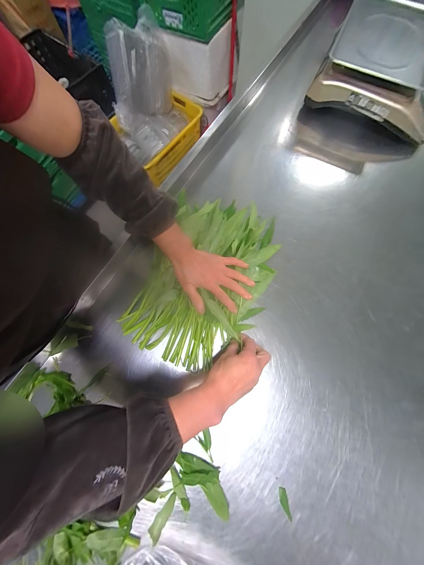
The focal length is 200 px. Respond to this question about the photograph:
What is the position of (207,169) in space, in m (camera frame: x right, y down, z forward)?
(-0.011, -0.302, 0.538)

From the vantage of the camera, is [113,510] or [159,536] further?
[159,536]

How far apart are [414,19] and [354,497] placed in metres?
1.226

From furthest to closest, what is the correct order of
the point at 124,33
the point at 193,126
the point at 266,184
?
the point at 193,126
the point at 124,33
the point at 266,184

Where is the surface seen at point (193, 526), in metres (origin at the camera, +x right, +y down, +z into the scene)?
(-0.031, 0.419, 0.347)

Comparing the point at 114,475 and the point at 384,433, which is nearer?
the point at 114,475

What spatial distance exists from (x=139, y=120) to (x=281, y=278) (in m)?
1.262

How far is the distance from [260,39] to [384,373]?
1627mm

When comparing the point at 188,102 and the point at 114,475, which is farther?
the point at 188,102

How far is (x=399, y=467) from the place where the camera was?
36.4cm

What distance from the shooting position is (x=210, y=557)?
0.341 metres

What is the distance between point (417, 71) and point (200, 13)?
919 millimetres

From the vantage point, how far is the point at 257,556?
0.337m

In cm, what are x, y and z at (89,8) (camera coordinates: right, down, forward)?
(-63.0, -140.9, 103.9)

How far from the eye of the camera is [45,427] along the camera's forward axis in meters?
0.218

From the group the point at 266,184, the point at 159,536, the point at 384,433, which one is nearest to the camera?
the point at 159,536

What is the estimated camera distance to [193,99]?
1.333 m

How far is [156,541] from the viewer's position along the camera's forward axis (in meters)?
0.331

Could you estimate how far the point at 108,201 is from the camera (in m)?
0.327

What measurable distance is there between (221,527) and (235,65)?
1.903 metres

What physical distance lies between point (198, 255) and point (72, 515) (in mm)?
356

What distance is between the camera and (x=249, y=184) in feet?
1.765

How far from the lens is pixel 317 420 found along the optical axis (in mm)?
388
